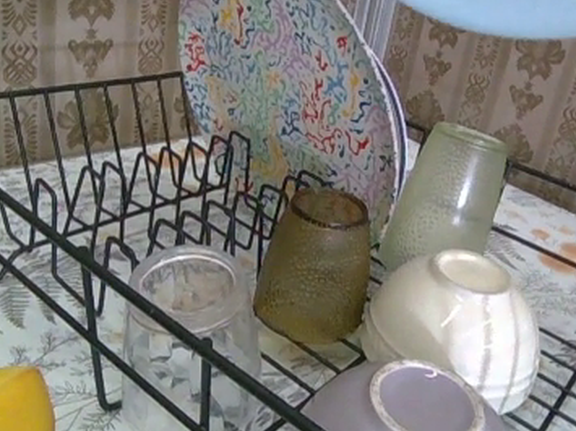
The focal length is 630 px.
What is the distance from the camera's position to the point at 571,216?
702mm

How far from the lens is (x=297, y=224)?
0.381 meters

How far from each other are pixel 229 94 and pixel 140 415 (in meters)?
0.289

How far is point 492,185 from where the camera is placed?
1.481 ft

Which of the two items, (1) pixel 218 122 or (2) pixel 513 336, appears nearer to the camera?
(2) pixel 513 336

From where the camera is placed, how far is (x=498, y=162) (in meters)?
0.450

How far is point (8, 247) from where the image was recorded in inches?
19.50

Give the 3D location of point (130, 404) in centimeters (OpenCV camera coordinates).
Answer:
(-7.8, 9.4, 33.4)

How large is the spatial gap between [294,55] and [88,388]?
24.8 centimetres

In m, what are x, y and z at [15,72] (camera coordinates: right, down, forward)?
(-0.255, -0.136, 0.610)

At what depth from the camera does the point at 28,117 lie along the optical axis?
0.639 metres

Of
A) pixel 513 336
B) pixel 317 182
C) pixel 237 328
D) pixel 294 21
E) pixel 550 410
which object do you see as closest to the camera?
pixel 237 328

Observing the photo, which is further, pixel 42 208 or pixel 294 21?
pixel 42 208

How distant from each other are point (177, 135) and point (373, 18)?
0.344 metres

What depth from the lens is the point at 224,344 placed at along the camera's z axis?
0.302 m

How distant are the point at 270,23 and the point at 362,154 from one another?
11.7cm

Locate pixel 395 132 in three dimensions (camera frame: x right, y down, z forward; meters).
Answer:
(0.067, -0.052, 0.387)

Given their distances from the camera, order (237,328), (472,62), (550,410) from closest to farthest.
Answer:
(237,328)
(550,410)
(472,62)

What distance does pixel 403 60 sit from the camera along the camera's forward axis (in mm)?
906

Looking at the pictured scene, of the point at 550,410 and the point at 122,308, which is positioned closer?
the point at 550,410

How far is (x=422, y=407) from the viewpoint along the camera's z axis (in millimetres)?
276

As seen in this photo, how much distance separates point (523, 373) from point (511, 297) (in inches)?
1.71

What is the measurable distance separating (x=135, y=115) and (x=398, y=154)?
1.359 ft
